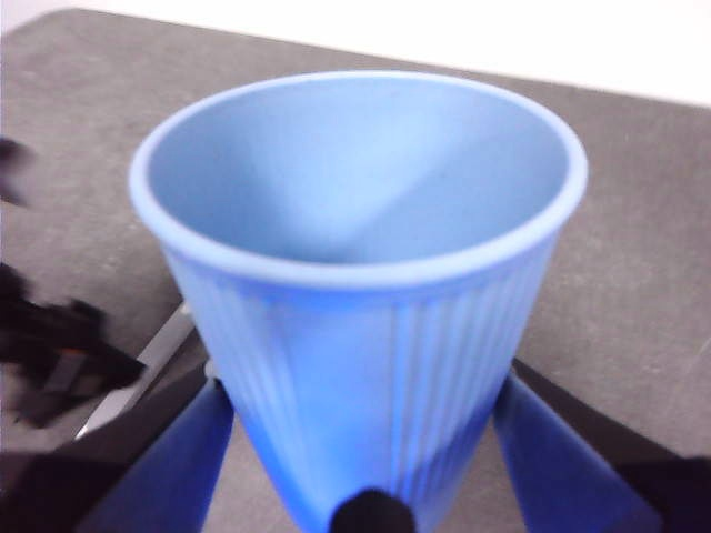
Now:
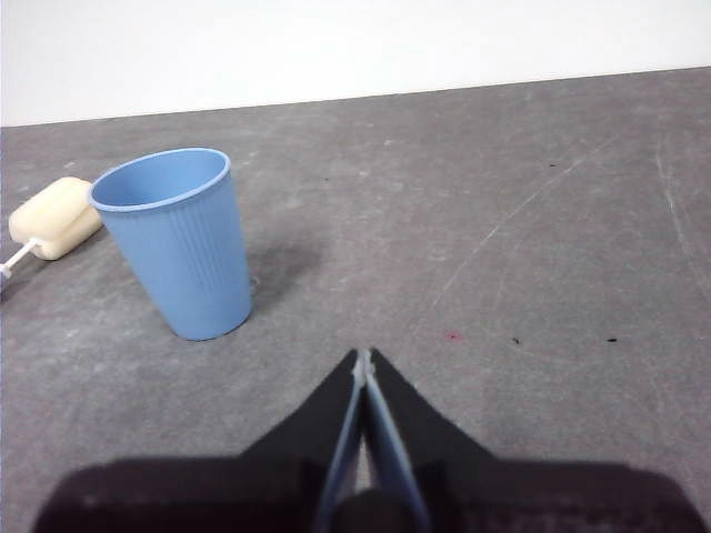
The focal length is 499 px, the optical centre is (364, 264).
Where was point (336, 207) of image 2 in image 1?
hidden
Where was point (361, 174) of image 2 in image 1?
hidden
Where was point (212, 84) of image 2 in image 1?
[376, 39]
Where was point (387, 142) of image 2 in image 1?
hidden
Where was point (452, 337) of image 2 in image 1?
hidden
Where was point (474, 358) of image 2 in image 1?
hidden
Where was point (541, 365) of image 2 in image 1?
out of view
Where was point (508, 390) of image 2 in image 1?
out of view
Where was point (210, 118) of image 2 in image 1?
hidden
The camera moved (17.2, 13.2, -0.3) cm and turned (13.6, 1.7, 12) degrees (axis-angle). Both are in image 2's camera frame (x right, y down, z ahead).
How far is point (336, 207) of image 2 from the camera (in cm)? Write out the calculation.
Match in image 1: hidden, so can't triangulate
Depth ≈ 45.6 cm
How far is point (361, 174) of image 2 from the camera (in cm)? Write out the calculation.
Match in image 1: hidden, so can't triangulate
Depth ≈ 50.6 cm
